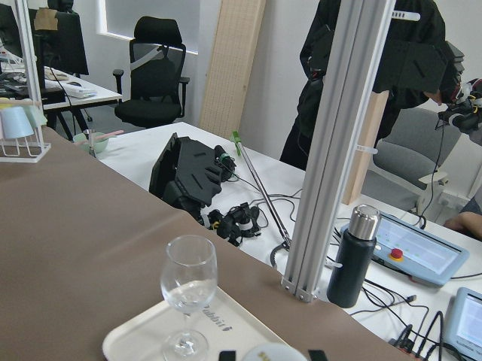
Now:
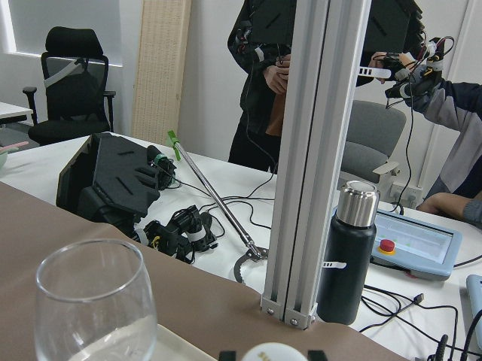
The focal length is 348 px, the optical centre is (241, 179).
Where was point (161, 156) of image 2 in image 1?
[225, 155]
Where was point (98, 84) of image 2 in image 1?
[175, 70]
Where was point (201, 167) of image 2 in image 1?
[256, 165]
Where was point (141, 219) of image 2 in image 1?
[206, 207]
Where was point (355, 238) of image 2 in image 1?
[359, 247]
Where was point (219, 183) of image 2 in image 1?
[269, 181]
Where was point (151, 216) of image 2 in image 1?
[214, 205]
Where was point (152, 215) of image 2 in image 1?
[214, 204]
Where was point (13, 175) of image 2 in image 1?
[112, 157]
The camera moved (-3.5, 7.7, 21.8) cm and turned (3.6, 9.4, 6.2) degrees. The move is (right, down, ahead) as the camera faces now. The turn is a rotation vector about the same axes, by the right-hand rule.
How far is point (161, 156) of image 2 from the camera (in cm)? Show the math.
Match in image 1: (225, 155)
Lens distortion: small
Corrected for the turn = (225, 155) rotated by (-3.6, -9.4, -6.2) degrees = (166, 182)
Parallax in y = 182 - 156 = 26 px
Pixels from centre = 182 - 179 = 3 px
Depth = (focal length × move down - pixels from centre × move ahead) / parallax = (348 × 7.7 - 3 × 21.8) / 26 = (2679.6 - 65.4) / 26 = 2614.2 / 26 = 100.5 cm
